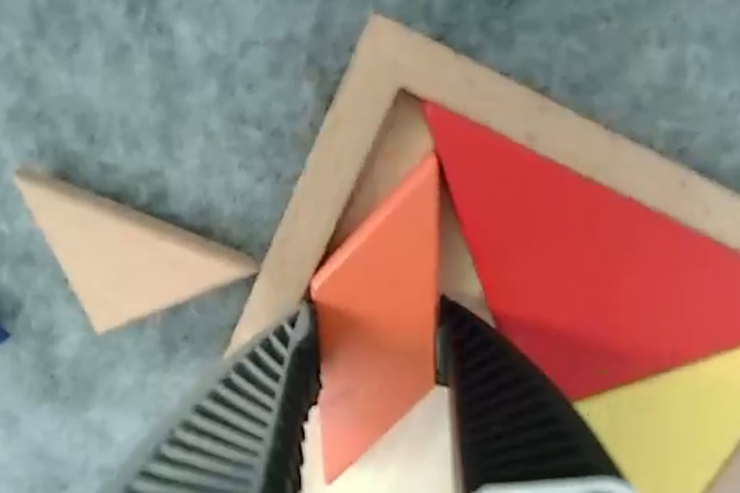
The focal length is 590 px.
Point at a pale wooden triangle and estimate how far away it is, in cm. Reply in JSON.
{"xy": [113, 255], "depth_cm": 11.8}
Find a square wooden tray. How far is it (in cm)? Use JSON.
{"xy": [331, 175], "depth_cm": 11.7}
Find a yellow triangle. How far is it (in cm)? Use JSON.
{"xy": [673, 420], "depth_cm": 13.9}
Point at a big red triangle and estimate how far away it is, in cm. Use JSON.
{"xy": [595, 263], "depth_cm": 12.5}
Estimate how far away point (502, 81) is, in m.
0.11
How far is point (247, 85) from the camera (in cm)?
11.7
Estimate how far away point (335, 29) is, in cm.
11.4
